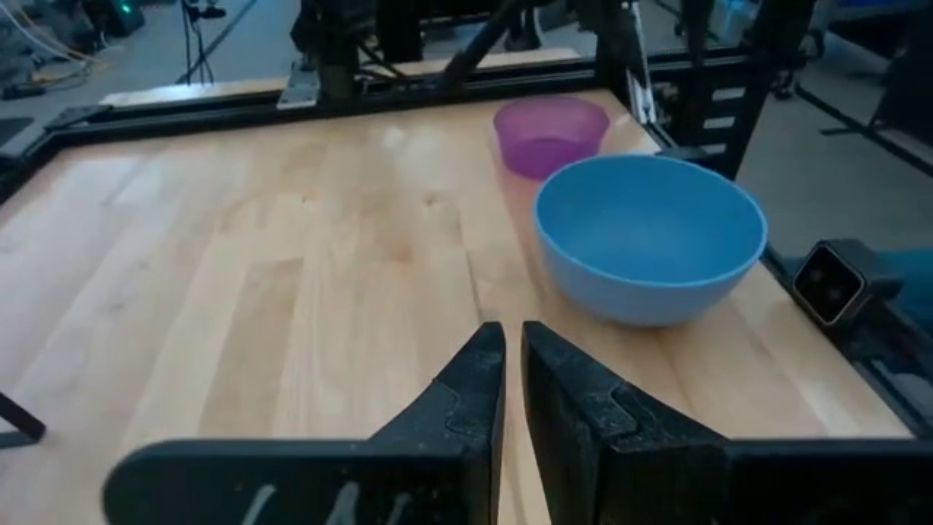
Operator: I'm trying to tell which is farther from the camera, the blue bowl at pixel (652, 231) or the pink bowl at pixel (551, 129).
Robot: the pink bowl
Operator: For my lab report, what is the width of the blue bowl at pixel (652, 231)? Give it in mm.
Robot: 137 millimeters
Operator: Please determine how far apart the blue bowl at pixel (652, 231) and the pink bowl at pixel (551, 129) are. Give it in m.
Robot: 0.198 meters
